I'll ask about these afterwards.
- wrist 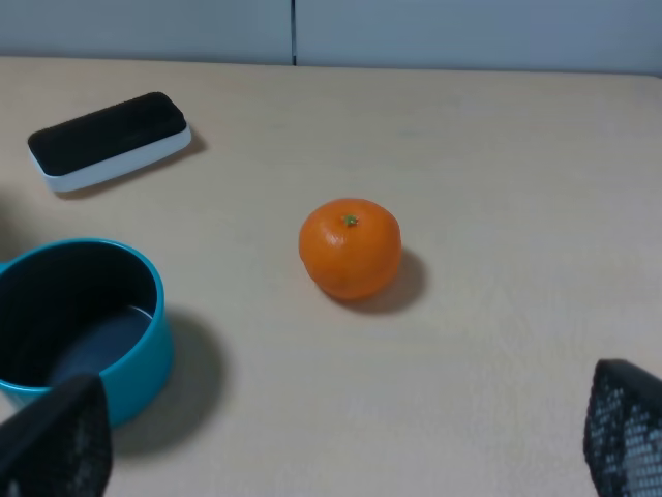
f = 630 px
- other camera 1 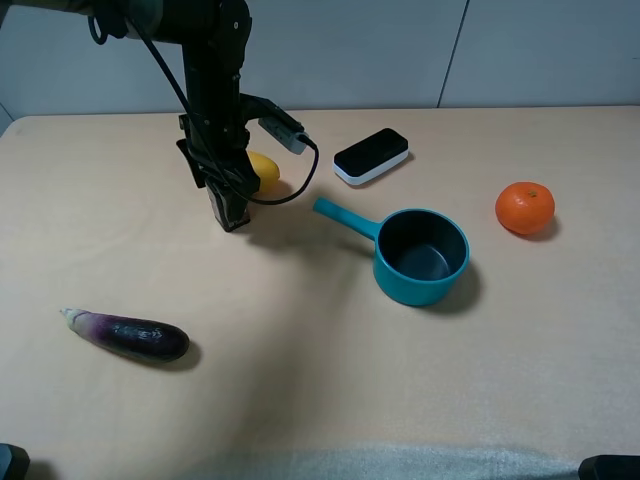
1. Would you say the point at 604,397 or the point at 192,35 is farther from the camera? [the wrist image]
The point at 192,35
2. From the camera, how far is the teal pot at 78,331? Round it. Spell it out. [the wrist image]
Forty centimetres
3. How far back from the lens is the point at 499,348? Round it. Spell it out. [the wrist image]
Forty-one centimetres
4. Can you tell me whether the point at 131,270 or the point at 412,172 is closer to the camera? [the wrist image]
The point at 131,270
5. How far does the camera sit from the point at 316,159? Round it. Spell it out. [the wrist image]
Fifty-four centimetres
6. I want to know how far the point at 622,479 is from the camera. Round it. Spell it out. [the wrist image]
Ten centimetres
